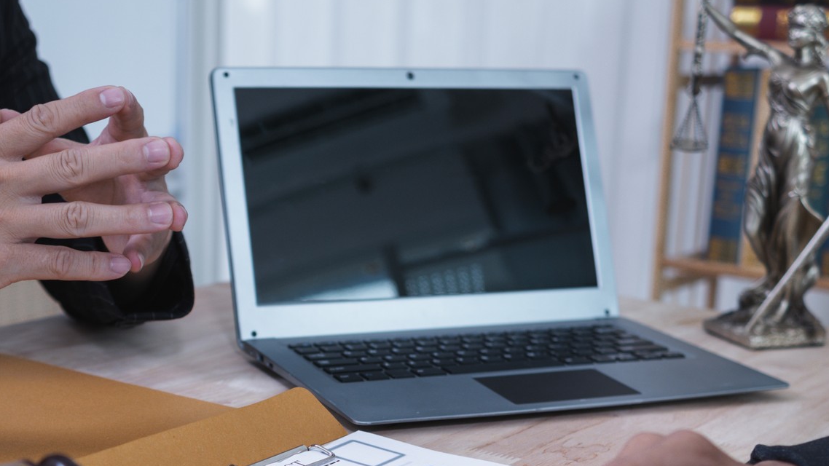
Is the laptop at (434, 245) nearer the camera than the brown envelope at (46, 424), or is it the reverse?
The brown envelope.
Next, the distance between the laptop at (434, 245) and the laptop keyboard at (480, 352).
~10.0 cm.
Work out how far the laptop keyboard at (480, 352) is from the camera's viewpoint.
~88.2 cm.
